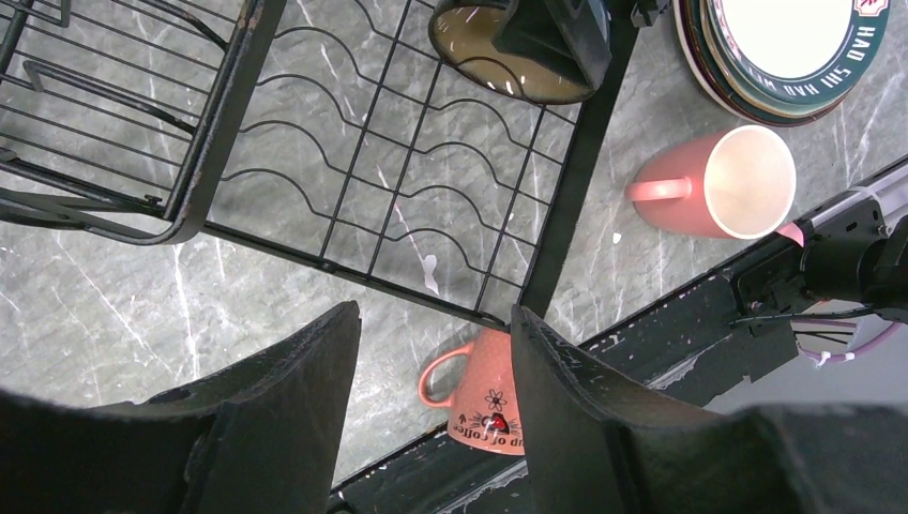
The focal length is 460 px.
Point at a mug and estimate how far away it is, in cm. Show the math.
Location: (692, 197)
Endpoints: (697, 139), (728, 238)
Size in the image = √((728 − 697)² + (238 − 139)²) = 104 px
True size ≈ 7.8 cm
Depth = focal length × true size ÷ size in the image = 460 × 7.8 ÷ 104 = 34.5 cm
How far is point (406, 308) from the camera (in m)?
0.380
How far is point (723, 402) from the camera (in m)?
0.462
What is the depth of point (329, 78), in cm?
35.4
